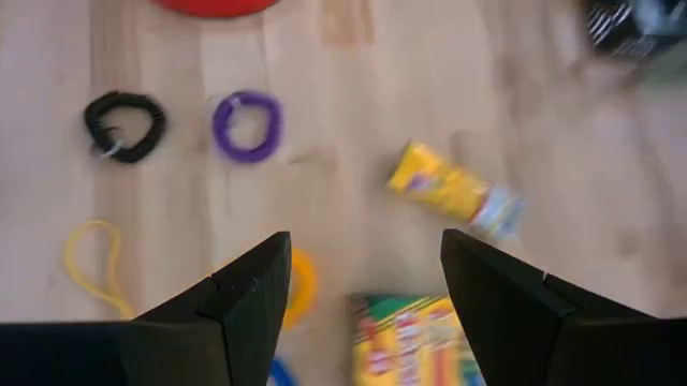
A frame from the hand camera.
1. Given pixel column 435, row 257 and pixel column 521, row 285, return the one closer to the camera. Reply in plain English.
Comparing pixel column 435, row 257 and pixel column 521, row 285, the smaller distance from the camera belongs to pixel column 521, row 285.
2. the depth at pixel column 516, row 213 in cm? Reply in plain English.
Measured from the camera, pixel column 516, row 213 is 26.7cm away.
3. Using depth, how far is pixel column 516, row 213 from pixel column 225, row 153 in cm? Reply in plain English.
Pixel column 225, row 153 lies at a distance from pixel column 516, row 213 of about 22.1cm.
